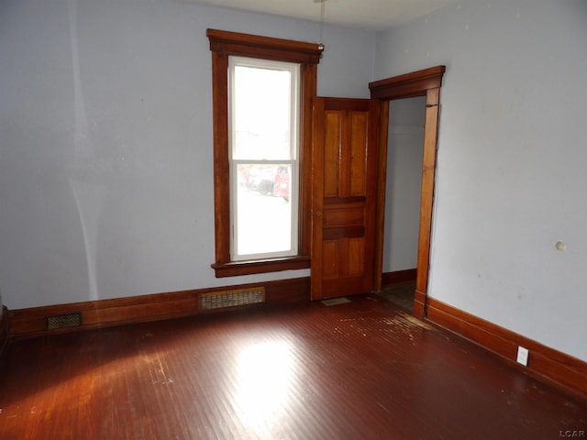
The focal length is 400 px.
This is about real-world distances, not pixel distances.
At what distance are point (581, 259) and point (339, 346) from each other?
184 centimetres

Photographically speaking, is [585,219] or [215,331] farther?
[215,331]

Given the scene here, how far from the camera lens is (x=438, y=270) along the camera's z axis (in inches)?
148

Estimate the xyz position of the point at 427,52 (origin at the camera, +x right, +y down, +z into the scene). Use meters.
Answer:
(1.25, -1.56, 3.77)

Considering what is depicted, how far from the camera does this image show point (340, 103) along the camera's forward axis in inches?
165

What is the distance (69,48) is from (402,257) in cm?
406

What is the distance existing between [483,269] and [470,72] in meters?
1.63

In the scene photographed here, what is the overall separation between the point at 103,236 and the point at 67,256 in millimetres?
328

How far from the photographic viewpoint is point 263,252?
4.29m

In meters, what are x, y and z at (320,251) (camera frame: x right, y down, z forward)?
(0.29, 0.34, 4.36)

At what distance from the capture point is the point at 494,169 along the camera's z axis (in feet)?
10.4

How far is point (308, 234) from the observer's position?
4.41m

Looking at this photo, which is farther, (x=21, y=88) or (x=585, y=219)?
(x=21, y=88)

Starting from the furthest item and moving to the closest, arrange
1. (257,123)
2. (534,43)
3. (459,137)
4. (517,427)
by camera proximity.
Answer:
1. (257,123)
2. (459,137)
3. (534,43)
4. (517,427)

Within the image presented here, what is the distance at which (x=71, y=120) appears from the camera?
3.39 m

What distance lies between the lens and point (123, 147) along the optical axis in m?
3.57

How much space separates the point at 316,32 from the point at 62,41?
92.4 inches

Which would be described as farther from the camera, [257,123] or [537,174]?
[257,123]

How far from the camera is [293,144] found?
14.0 ft

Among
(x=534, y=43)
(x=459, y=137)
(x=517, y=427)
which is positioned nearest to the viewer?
(x=517, y=427)

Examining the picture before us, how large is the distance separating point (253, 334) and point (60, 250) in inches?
71.1

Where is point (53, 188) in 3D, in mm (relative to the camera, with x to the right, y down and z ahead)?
(-2008, -265, 3383)

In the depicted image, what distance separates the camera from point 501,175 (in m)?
3.12
